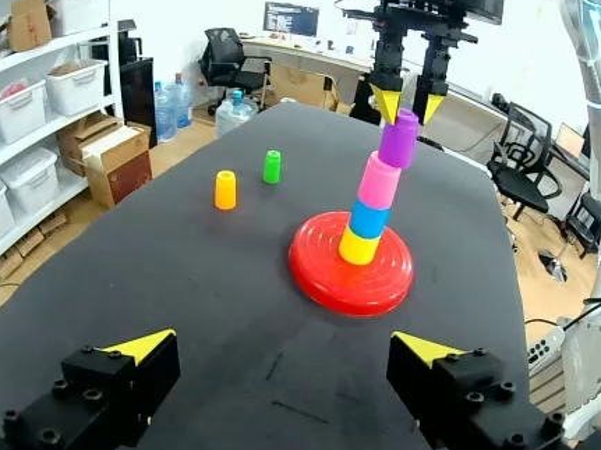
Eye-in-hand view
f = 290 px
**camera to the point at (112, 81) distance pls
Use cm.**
121.8cm

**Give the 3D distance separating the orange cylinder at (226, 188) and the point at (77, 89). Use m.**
1.384m

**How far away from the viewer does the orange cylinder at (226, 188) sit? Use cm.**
45.2cm

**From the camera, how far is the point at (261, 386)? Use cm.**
26.5cm

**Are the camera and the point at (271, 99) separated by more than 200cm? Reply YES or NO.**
YES

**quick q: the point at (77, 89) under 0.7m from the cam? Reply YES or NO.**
NO

